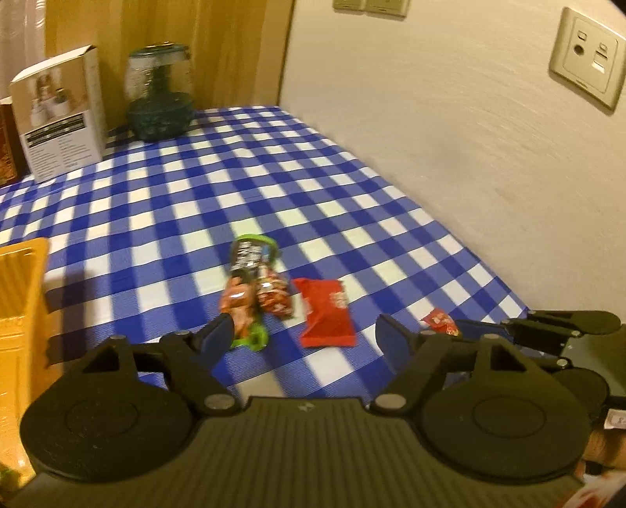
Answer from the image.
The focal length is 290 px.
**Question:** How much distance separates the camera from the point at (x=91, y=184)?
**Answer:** 33.0cm.

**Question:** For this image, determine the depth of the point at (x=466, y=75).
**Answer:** 26.6cm.

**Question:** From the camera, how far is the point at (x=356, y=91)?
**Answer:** 43.2cm.

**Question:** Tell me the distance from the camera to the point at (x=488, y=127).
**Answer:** 27.0cm.

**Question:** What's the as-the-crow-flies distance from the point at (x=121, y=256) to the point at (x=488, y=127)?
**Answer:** 42.5cm.

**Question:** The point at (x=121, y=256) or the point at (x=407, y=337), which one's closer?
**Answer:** The point at (x=407, y=337).

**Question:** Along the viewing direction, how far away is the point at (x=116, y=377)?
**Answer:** 6.1cm.

